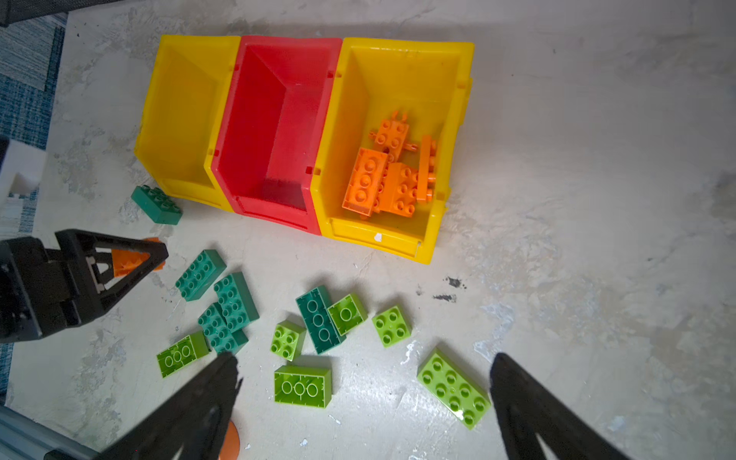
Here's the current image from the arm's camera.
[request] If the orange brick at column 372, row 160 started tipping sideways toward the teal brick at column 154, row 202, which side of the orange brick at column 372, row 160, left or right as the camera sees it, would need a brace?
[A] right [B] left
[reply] B
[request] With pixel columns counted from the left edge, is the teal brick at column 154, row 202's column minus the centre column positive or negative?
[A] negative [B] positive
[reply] A
